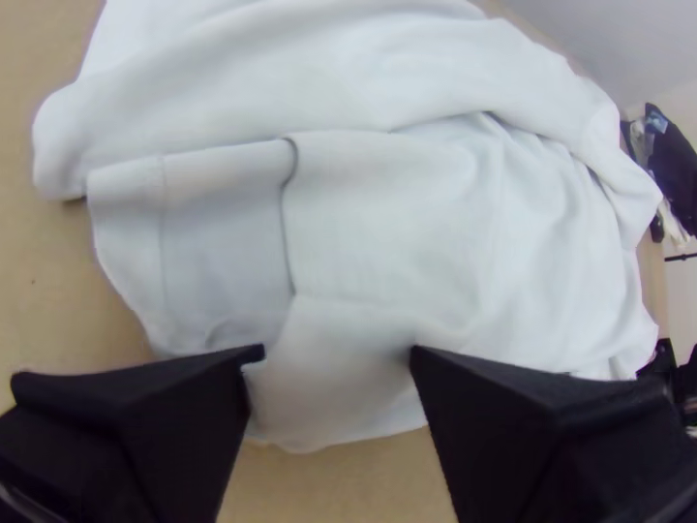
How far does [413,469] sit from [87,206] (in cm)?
20.6

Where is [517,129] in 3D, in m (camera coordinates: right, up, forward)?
(0.126, 0.098, 0.211)

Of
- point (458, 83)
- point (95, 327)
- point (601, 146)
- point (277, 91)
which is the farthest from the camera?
point (601, 146)

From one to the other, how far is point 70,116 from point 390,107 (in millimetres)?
150

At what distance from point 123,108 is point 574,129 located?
0.353 meters

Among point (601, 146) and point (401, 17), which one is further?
point (601, 146)

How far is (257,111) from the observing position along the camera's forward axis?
0.125m

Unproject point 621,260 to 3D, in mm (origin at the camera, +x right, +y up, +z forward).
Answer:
(313, 4, 287)

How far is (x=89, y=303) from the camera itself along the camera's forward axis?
102 mm

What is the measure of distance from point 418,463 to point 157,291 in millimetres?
158

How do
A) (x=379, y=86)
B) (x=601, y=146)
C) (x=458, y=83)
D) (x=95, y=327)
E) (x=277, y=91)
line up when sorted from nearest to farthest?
1. (x=95, y=327)
2. (x=277, y=91)
3. (x=379, y=86)
4. (x=458, y=83)
5. (x=601, y=146)

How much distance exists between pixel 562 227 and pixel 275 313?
0.721ft

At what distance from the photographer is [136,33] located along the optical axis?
0.115 m

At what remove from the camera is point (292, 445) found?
0.125 meters

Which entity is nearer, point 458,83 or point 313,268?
point 313,268

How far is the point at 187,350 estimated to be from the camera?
10.7cm

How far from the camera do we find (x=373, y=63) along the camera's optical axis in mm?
157

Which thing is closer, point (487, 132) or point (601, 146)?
point (487, 132)

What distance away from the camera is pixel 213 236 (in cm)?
11.6

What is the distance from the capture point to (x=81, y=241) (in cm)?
10.3

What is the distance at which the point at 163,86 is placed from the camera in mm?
108

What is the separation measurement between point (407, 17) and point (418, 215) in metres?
0.138

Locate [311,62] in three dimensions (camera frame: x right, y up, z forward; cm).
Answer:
(-1.7, 9.7, 14.1)
